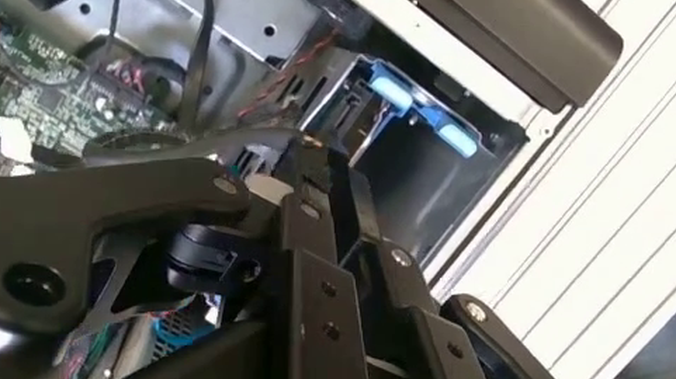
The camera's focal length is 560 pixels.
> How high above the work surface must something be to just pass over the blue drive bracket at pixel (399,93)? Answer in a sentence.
Measured up from the work surface, the highest point of the blue drive bracket at pixel (399,93) is at 15.9 cm.
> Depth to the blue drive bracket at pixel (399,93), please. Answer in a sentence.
From the viewpoint of this photo, the blue drive bracket at pixel (399,93) is 19.7 cm away.
